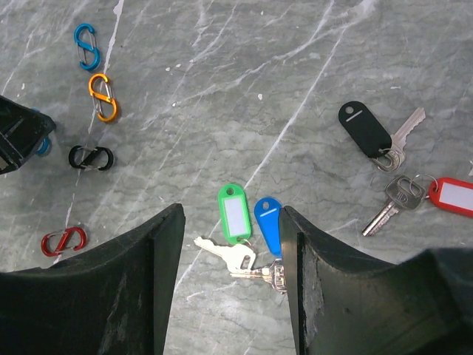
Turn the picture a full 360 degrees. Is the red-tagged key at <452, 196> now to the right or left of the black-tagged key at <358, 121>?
right

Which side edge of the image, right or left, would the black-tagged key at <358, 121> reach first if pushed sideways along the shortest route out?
right

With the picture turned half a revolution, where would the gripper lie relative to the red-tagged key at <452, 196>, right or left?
right

